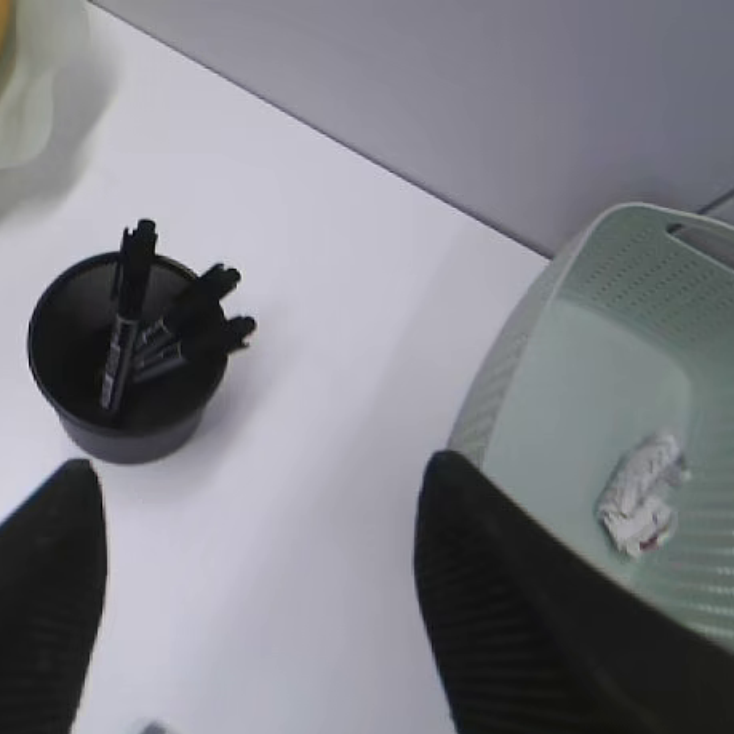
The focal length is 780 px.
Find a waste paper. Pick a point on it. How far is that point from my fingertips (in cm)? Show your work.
Where the fingertips would meet: at (267, 519), depth ≈ 12.1 cm
Waste paper: at (640, 485), depth ≈ 43.2 cm
Ahead = object depth - fingertip depth = 43.2 - 12.1 = 31.1 cm
Right of the fingertips ≈ 20.1 cm
Down from the fingertips ≈ 4.6 cm
Distance = √(ahead² + right² + down²) = √(31.1² + 20.1² + 4.6²) = 37.3 cm
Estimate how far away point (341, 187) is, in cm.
46.8
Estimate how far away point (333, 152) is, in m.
0.473
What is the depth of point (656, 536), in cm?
43.0
